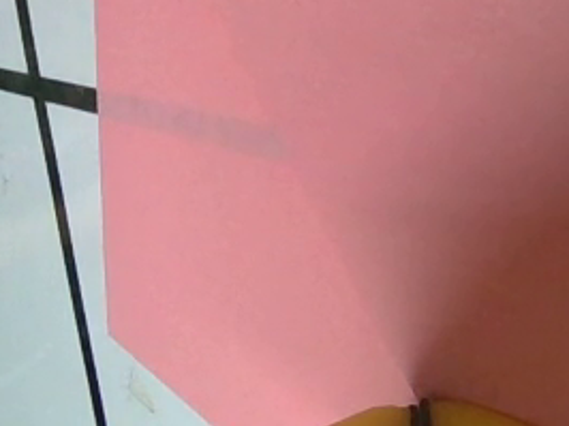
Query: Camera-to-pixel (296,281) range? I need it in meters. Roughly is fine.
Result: 0.11
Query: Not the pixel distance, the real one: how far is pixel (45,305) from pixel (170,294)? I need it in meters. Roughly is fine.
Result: 0.05
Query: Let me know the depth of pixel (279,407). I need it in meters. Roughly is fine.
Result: 0.12
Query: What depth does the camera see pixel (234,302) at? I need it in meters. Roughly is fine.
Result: 0.12
